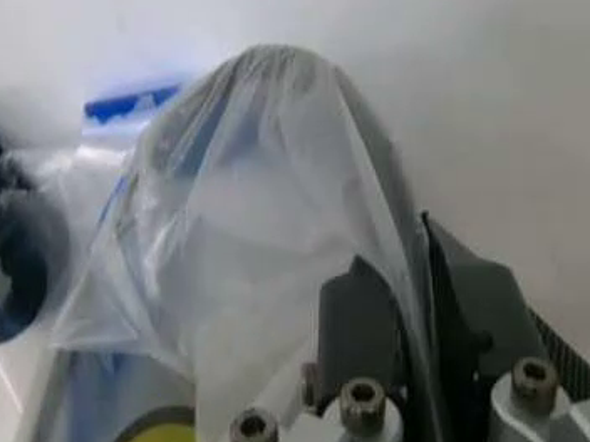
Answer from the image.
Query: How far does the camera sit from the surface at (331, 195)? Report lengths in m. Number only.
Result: 0.133
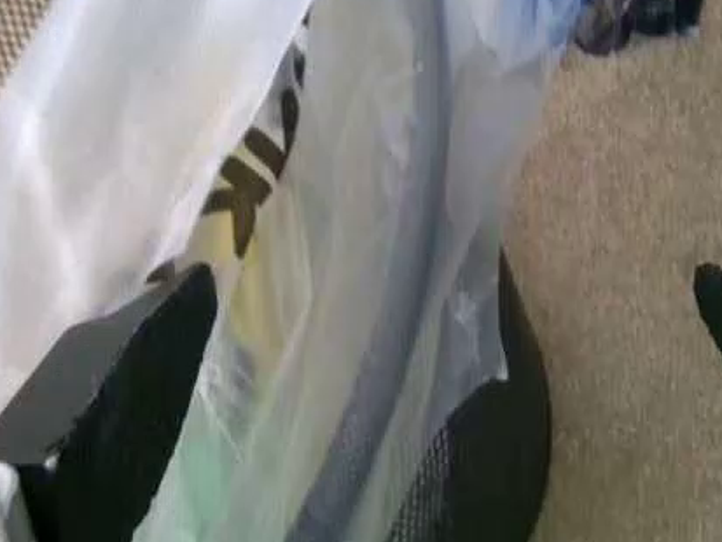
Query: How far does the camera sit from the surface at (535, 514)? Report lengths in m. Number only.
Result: 0.322
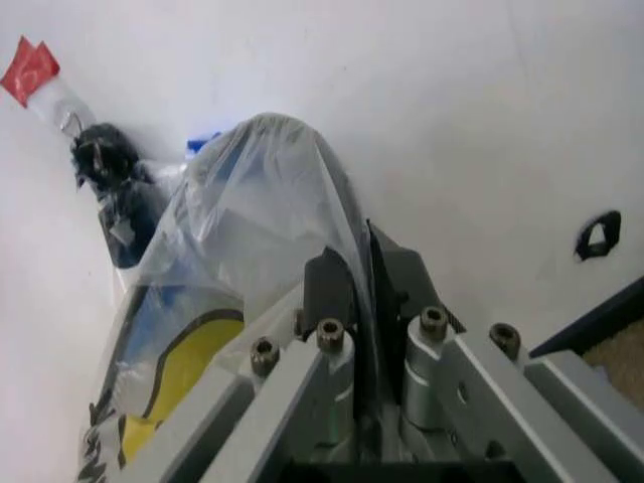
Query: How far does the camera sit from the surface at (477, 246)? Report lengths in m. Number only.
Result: 0.420
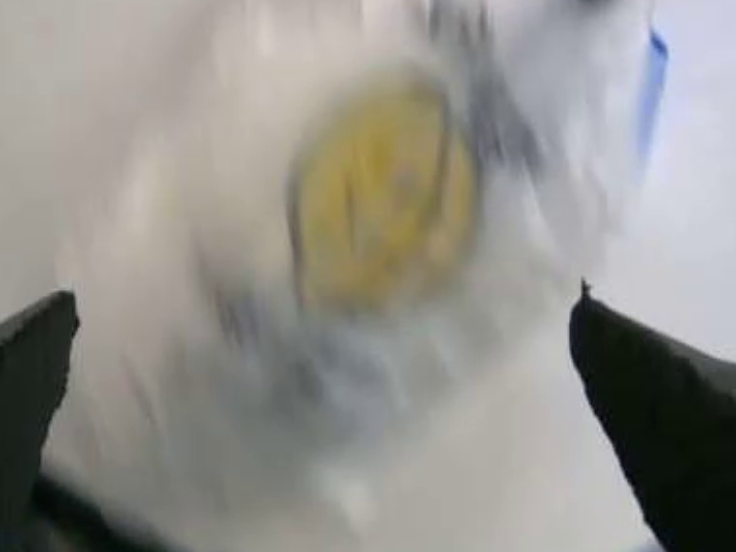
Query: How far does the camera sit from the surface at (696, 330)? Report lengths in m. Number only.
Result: 0.584
